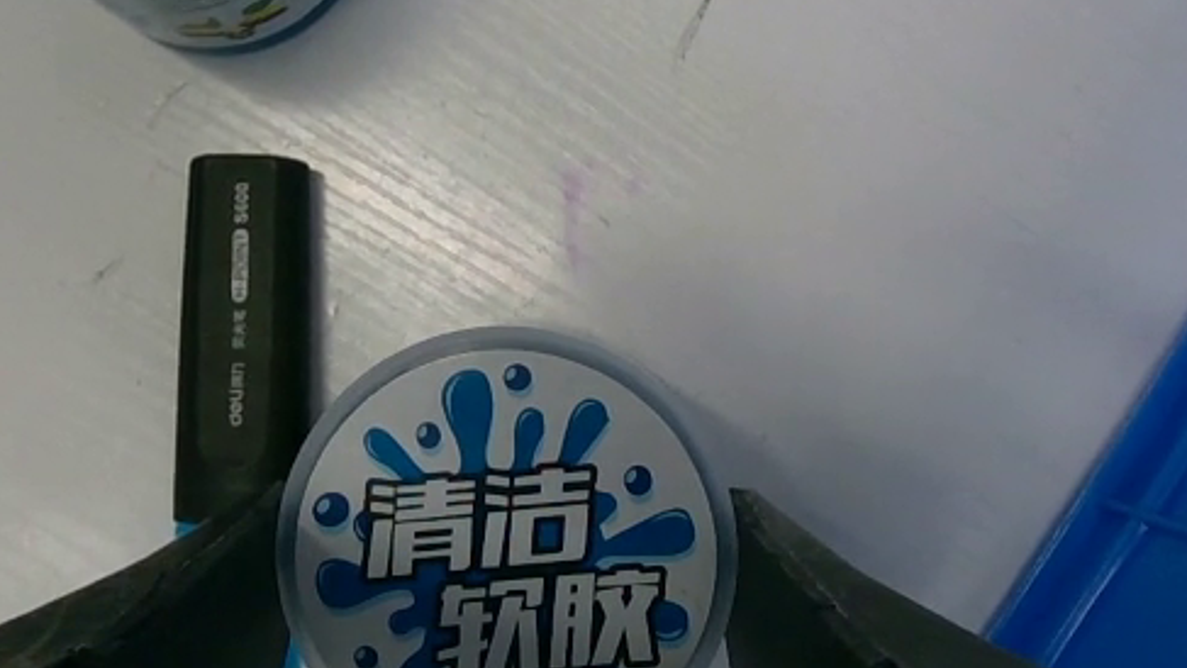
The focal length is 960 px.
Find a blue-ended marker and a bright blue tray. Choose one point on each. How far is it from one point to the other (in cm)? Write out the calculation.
Blue-ended marker: pixel (244, 359), depth ≈ 18.6 cm
Bright blue tray: pixel (1161, 596), depth ≈ 15.9 cm
Offset in the image plane ≈ 16.7 cm
Depth offset = 18.6 - 15.9 = 2.7 cm
Distance = √(offset in the image plane² + depth offset²) = √(16.7² + 2.7²) = 16.9 cm
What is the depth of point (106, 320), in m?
0.199
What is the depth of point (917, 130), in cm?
19.3
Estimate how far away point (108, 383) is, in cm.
20.0
